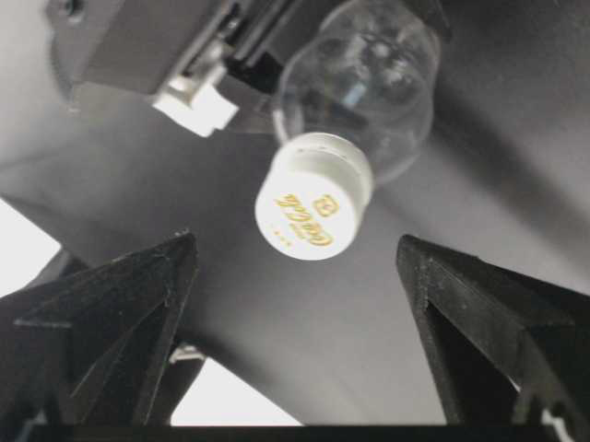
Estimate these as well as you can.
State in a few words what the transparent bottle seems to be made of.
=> Clear plastic
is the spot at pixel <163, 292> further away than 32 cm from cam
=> no
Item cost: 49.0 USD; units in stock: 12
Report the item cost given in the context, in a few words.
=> 49.0 USD
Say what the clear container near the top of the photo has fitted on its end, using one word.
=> Cap
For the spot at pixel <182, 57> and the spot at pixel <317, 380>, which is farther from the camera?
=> the spot at pixel <317, 380>
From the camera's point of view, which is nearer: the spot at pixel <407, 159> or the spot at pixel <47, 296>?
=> the spot at pixel <47, 296>
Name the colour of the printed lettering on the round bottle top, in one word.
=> Gold
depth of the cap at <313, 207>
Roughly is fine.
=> about 17 cm
